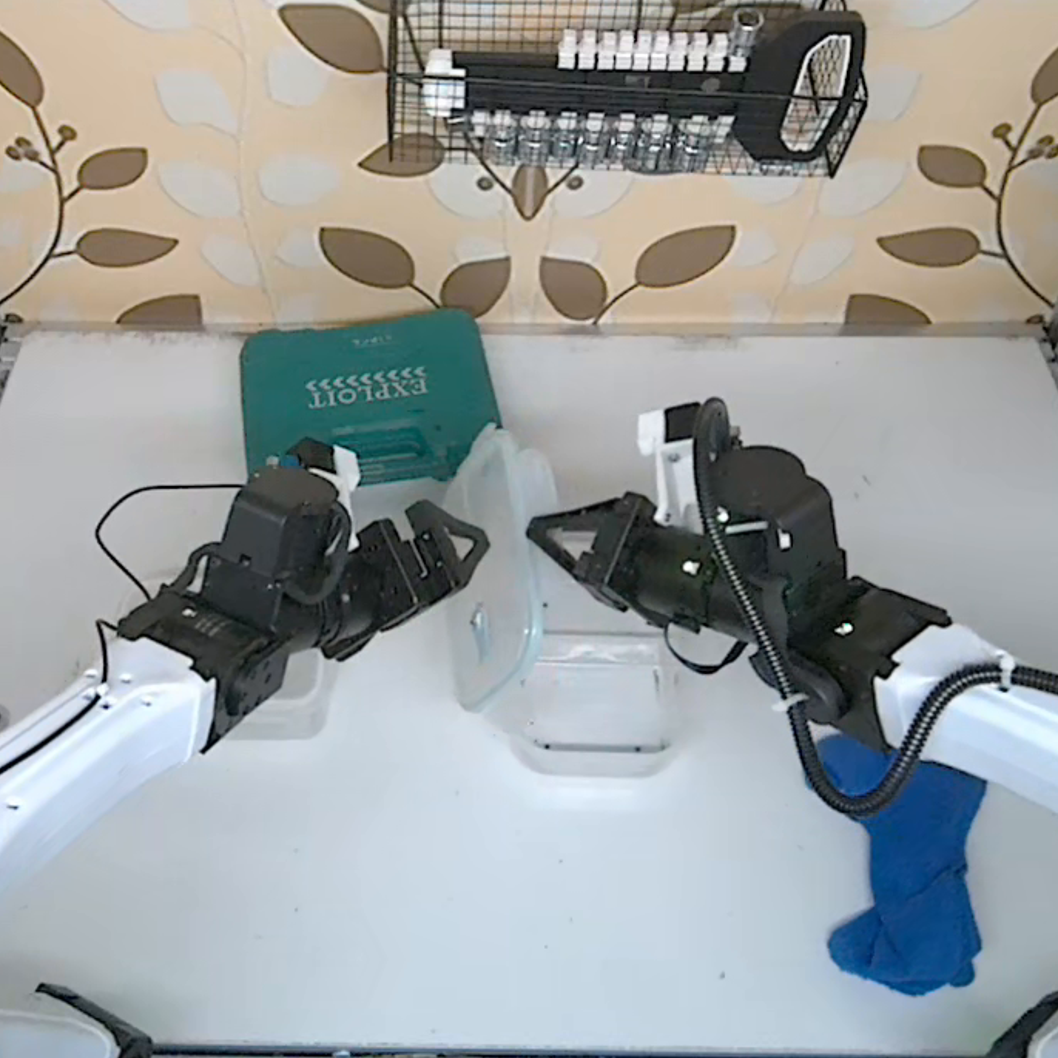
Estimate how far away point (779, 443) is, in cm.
113.8
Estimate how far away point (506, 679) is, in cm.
80.7
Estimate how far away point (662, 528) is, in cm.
74.2
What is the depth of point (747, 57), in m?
0.84
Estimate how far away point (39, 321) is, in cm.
126.0
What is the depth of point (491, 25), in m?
0.96
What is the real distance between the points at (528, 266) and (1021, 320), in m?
0.56
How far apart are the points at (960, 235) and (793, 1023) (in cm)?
78.0
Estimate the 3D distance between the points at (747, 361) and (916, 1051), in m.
0.66
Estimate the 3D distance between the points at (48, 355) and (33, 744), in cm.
78.0
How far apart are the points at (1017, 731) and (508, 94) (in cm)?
57.1
